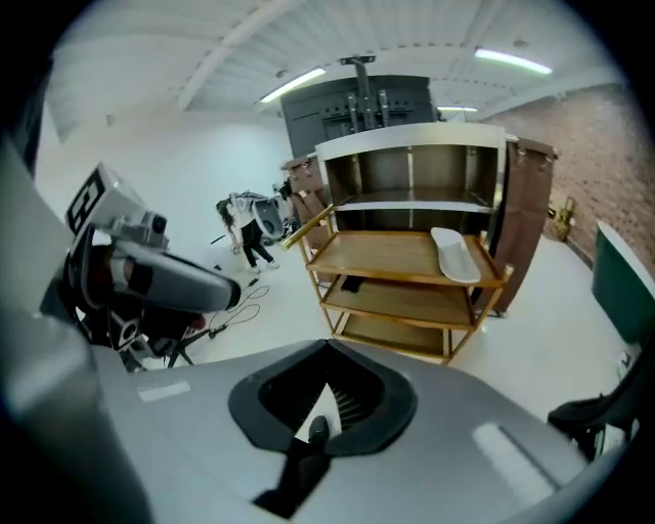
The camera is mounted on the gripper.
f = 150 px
- Need depth of the spot at 421,176 from the camera. Report lengths in m. Just the number.
= 0.833
- For this image, is the spot at 216,188 less than 4 metres away from the camera? Write 1 for yes and 0 for no.
= 1
- Ranking the spot at 465,251 and the spot at 333,252 by distance from the camera, which comes out farther?
= spot at 333,252
- Let me check the distance from the spot at 421,176 to the spot at 465,251. Report lengths in m. Just the number.
= 0.673
- whats closer to the camera the spot at 366,299 or the spot at 367,195
= spot at 366,299
- What is the depth value of the spot at 310,305? Report lengths in m. Just the number.
= 1.408
- I need the actual distance from the spot at 366,299 to the spot at 367,195, not the on-screen one. Report lengths in m. Just the number.
= 0.594
